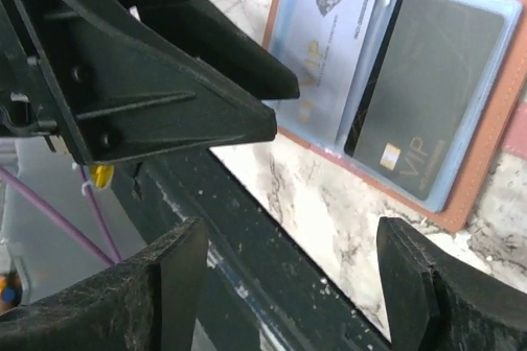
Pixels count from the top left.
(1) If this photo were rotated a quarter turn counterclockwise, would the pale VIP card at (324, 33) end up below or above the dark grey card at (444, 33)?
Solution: Below.
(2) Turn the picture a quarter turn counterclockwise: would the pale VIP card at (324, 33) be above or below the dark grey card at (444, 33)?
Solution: Below.
